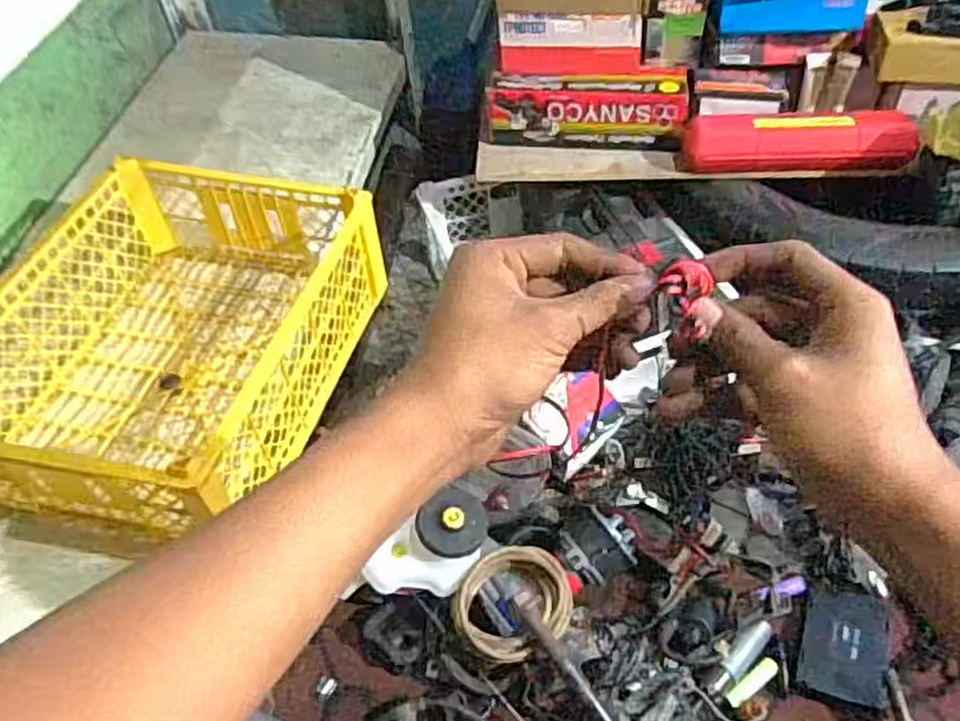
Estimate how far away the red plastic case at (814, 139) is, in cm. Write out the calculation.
Opposite edges: (679, 149), (920, 140)
True size ≈ 31.4 cm
Apparent size = √((920 − 679)² + (149 − 140)²) = 241 px
Focal length ≈ 760 px
Depth = focal length × true size / apparent size = 760 × 31.4 / 241 = 99.0 cm
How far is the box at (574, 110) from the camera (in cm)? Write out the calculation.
Opposite edges: (485, 110), (689, 110)
True size ≈ 27.4 cm
Apparent size = 689 − 485 = 204 px
Depth = focal length × true size / apparent size = 760 × 27.4 / 204 = 102.1 cm
